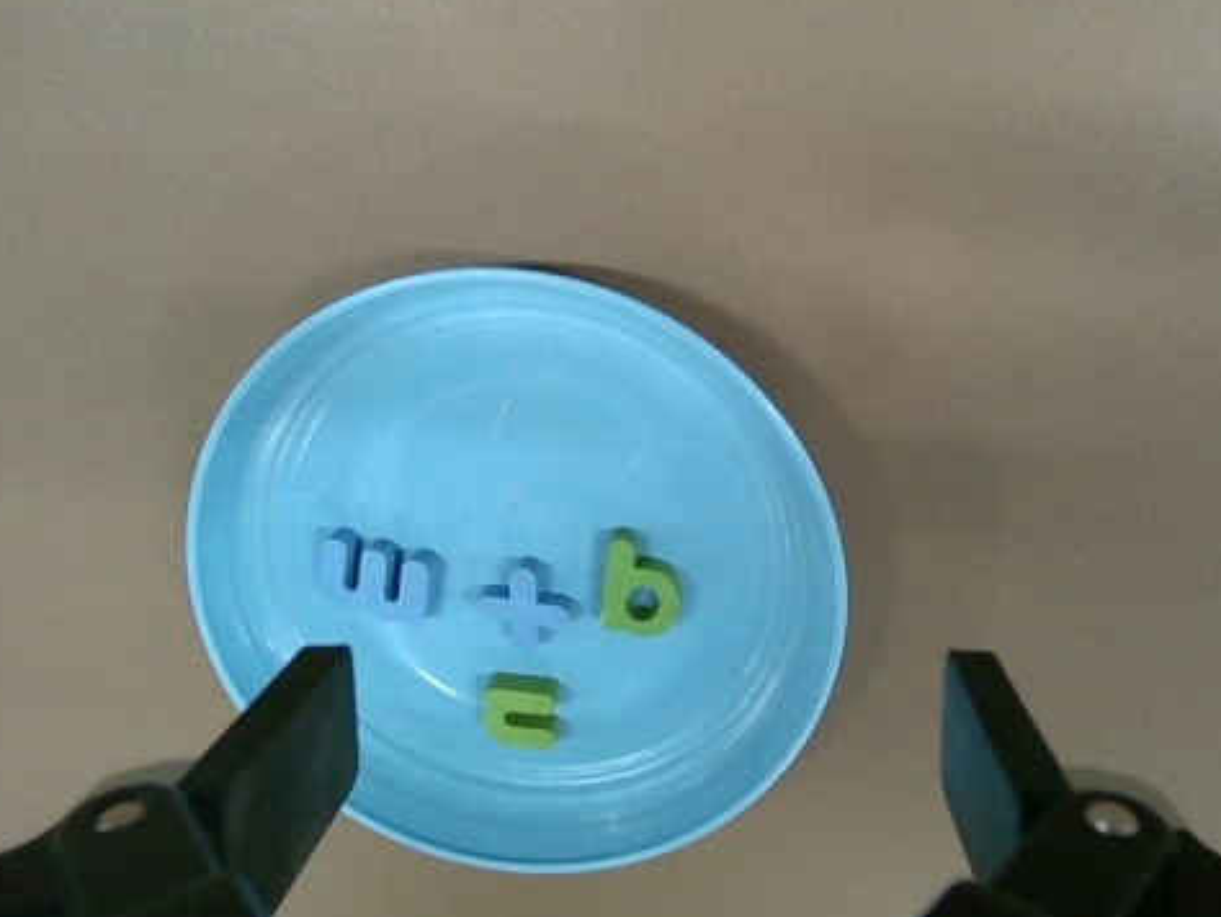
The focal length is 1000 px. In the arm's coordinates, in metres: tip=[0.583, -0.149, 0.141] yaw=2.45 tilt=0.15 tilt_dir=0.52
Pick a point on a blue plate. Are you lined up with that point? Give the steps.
Blue plate: pixel (730, 446)
Going straight down, the gripper lands at: (701, 429)
Offset right in the picture ≈ 0.008 m
Offset up in the picture ≈ -0.005 m
Picture right, in the arm's axes = (cos(yaw), sin(yaw)) = (cos(2.45), sin(2.45)) = (-0.770, 0.638)
Picture up, in the arm's axes = (-sin(yaw), cos(yaw)) = (-0.638, -0.770)
Move = offset right * picture right + offset up * picture up = 0.008 * (-0.770, 0.638) + (-0.005) * (-0.638, -0.770) = (-0.003, 0.009) m
Goal = tip + move = (0.583, -0.149) + (-0.003, 0.009) = (0.580, -0.140) m
Length of the move = sqrt((-0.003)^2 + 0.009^2) = 0.009 m
Lined up (within 0.02 m)? 0.009 < 0.02, so yes
